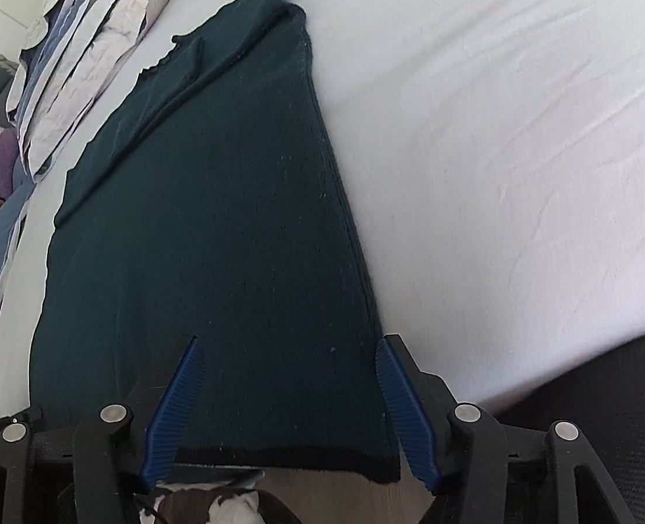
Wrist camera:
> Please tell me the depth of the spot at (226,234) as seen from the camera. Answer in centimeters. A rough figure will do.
Somewhere near 21 centimeters.
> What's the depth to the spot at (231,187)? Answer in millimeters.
The depth is 224 millimeters.
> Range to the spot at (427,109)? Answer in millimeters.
Around 167 millimeters.
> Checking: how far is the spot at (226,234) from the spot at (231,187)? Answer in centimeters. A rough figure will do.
3 centimeters or so.
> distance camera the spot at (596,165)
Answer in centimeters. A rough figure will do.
Roughly 11 centimeters.
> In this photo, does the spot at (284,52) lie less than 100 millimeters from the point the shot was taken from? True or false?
False
